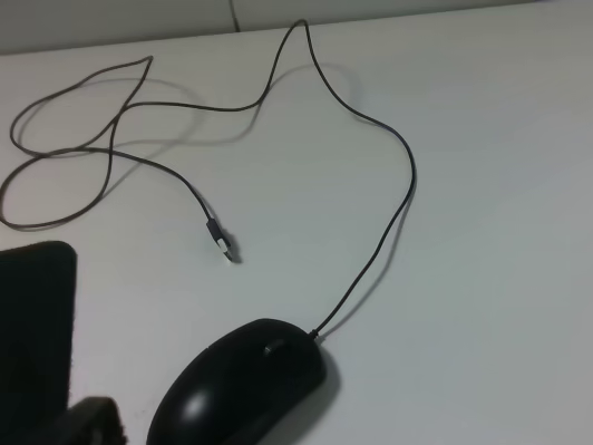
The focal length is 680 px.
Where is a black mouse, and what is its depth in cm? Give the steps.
Location: (241, 385)
Opposite edges: (193, 361), (262, 437)
Span in pixels = √((262 − 193)² + (437 − 361)²) = 103 px
Real span ≈ 5.8 cm
Depth = focal length × real span / span in pixels = 680 × 5.8 / 103 = 38.3 cm
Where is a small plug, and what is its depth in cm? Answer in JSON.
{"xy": [214, 228], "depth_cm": 47.7}
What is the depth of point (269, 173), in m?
0.531
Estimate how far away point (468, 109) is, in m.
0.569
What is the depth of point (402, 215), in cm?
49.7
